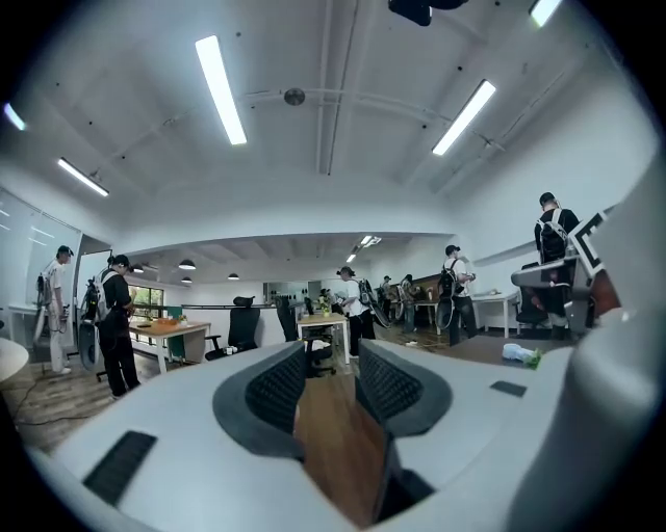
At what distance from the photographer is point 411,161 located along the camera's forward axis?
244.8 centimetres

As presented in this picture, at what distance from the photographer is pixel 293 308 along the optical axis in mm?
2284

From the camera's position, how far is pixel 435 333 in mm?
3182

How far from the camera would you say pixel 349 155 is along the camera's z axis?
246.3 centimetres

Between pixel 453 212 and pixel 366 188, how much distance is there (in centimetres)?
210.6

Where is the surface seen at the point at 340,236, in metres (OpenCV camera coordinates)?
(0.155, -0.515, 2.720)

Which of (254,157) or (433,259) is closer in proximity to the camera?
(254,157)

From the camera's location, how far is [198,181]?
7.967 ft

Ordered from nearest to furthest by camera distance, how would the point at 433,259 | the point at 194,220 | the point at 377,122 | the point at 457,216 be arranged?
1. the point at 377,122
2. the point at 194,220
3. the point at 457,216
4. the point at 433,259

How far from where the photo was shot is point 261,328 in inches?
80.56

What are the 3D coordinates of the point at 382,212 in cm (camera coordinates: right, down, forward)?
(92.6, -97.8, 272.8)

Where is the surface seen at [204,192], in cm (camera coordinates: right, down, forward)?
(-249.4, -143.3, 241.9)

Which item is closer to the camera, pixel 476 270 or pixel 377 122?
pixel 377 122

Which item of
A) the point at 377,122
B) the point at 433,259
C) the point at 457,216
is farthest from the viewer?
the point at 433,259

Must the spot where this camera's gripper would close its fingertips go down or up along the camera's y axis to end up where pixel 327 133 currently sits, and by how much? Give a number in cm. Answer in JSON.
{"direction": "up", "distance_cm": 207.4}

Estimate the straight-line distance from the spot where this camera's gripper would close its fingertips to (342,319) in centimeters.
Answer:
251.6

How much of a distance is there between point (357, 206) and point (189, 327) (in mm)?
3185

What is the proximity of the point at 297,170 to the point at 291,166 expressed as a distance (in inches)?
6.03

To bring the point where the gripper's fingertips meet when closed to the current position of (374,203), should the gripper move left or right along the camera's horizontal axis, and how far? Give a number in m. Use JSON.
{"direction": "right", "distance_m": 0.773}

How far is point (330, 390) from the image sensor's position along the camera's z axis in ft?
1.575

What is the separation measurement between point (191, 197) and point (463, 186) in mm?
5595

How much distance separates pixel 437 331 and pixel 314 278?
3.947 metres

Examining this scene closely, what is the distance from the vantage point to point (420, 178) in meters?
2.842

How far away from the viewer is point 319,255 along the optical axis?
550.9 centimetres

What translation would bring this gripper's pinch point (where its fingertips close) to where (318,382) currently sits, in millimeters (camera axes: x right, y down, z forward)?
(-59, 410, 424)

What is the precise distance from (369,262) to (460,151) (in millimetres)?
5188

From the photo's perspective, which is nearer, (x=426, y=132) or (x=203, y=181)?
(x=426, y=132)
